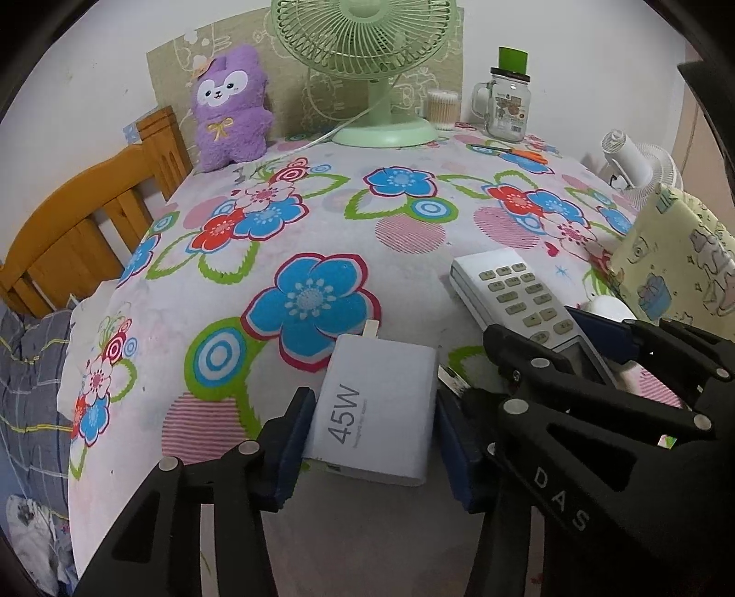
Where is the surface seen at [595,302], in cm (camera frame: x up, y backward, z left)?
(1.2, -13.8, -14.3)

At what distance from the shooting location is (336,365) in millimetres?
113

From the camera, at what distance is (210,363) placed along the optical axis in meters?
0.147

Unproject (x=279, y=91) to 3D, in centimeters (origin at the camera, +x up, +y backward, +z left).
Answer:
(41.1, -36.1, 16.2)

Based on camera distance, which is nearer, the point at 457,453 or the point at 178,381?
the point at 457,453

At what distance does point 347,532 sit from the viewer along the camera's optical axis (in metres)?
0.094

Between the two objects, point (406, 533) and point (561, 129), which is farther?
point (561, 129)

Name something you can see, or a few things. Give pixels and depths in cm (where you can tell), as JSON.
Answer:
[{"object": "remote", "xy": [519, 294], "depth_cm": 13.3}, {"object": "wooden headboard", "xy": [89, 208]}]

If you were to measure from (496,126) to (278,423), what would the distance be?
535mm

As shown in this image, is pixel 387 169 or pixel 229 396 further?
pixel 387 169

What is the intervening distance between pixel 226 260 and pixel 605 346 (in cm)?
26.0

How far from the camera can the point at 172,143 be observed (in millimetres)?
336

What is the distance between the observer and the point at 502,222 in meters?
0.218

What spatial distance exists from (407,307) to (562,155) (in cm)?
50.7

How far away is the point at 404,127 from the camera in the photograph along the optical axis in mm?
350

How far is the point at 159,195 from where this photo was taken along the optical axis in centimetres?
42.3

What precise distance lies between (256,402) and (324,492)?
57 mm

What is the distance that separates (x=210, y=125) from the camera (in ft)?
0.988
